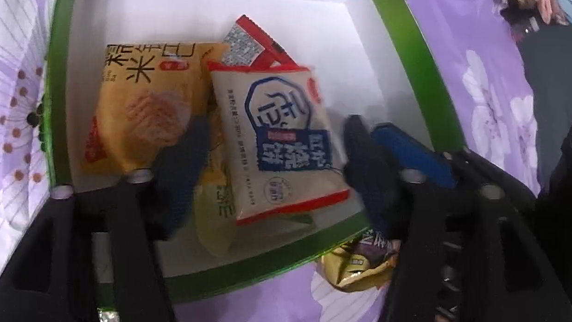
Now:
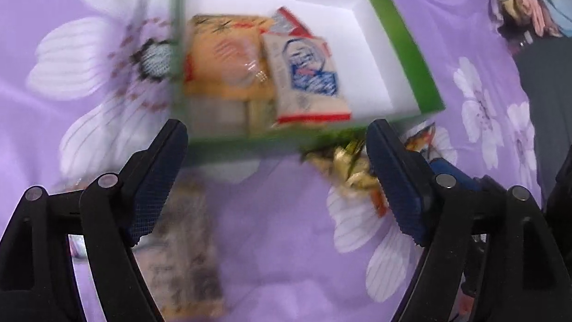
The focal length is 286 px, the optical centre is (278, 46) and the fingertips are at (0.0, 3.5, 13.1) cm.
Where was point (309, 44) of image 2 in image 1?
[288, 85]
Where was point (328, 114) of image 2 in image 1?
[316, 199]
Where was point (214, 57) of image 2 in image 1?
[128, 124]
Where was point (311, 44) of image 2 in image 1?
[291, 84]
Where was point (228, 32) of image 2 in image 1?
[150, 80]
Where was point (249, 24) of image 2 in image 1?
[183, 63]
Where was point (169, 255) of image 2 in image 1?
out of view
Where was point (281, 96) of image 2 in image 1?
[243, 184]
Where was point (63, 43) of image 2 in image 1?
out of view
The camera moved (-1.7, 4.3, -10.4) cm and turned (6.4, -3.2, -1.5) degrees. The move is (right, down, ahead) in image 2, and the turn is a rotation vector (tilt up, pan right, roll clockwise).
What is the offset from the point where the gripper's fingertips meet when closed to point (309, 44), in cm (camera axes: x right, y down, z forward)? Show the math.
Same point in image 1: (288, 85)
Lens distortion: small
Without the rotation = (288, 85) rotated by (-6.4, 3.2, 1.5) degrees = (303, 119)
Shift in y = 119 − 44 = 75 px
Pixels from centre = 119 − 46 = 73 px
Depth = (focal length × move down − pixels from centre × move ahead) / shift = (286 × 4.3 − 73 × (-10.4)) / 75 = (1229.8 − (-759.2)) / 75 = 1989 / 75 = 26.5 cm
Right of the camera = (x − centre x) × depth / focal length = (309 − 278) × 26.5 / 286 = 2.9 cm
Down from the camera = (y − centre y) × depth / focal length = (44 − 46) × 26.5 / 286 = -0.2 cm
Offset = (right, down, depth) − fingertips = (2.9, -0.2, 26.5) − (0.0, 3.5, 13.1) = (2.9, -3.7, 13.4) cm
Between the fingers? no
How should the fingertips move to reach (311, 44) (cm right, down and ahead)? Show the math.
Same point in image 1: (291, 84)
Lens distortion: small
Without the rotation = (291, 84) rotated by (-6.4, 3.2, 1.5) degrees = (306, 118)
Shift in y = 118 − 44 = 74 px
Pixels from centre = 118 − 46 = 72 px
Depth = (focal length × move down − pixels from centre × move ahead) / shift = (286 × 4.3 − 72 × (-10.4)) / 74 = (1229.8 − (-748.8)) / 74 = 1978.6 / 74 = 26.7 cm
Right of the camera = (x − centre x) × depth / focal length = (311 − 278) × 26.7 / 286 = 3.1 cm
Down from the camera = (y − centre y) × depth / focal length = (44 − 46) × 26.7 / 286 = -0.2 cm
Offset = (right, down, depth) − fingertips = (3.1, -0.2, 26.7) − (0.0, 3.5, 13.1) = (3.1, -3.7, 13.6) cm
Between the fingers? no
